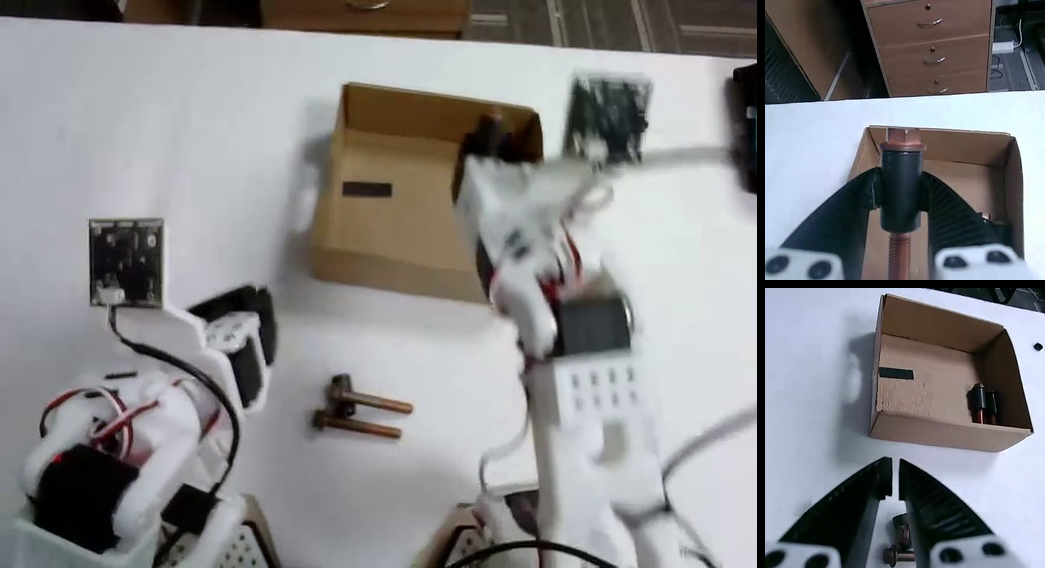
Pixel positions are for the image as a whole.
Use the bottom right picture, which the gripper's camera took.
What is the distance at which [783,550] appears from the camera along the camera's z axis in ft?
0.240

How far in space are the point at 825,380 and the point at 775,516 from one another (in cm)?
17.3

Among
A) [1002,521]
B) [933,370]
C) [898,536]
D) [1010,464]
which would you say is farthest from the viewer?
[933,370]

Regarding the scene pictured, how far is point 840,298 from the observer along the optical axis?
43.0 centimetres

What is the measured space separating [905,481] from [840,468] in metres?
0.191

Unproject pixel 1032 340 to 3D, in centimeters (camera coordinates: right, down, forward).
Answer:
(25.2, -17.4, 52.3)

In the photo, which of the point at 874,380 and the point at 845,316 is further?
the point at 845,316

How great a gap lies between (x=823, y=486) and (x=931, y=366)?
238 mm

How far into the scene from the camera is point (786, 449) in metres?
0.287

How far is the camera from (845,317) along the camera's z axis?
41.0cm

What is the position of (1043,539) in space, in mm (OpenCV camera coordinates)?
(167, 135, 318)

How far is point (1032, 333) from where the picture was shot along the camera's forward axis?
53.5cm

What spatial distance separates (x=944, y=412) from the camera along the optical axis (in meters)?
0.370

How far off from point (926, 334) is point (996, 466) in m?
0.224

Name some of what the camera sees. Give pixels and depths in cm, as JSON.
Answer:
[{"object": "box", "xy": [924, 434], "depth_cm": 30.2}, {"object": "black label", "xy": [897, 372], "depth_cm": 38.2}]

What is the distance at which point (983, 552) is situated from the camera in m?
0.075

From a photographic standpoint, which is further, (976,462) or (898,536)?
(976,462)

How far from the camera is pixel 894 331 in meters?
0.407
